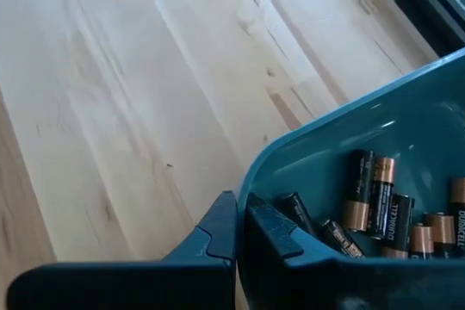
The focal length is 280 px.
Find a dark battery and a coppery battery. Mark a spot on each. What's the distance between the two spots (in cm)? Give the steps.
Dark battery: at (383, 179), depth ~ 16.7 cm
Coppery battery: at (438, 220), depth ~ 16.8 cm
Offset in the image plane ~ 4.3 cm
Depth offset = 16.8 - 16.7 = 0.1 cm
Distance = sqrt(offset in the image plane**2 + depth offset**2) = sqrt(4.3**2 + 0.1**2) = 4.3 cm
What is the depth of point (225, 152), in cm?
19.6
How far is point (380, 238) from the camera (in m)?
0.163
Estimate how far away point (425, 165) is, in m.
0.180
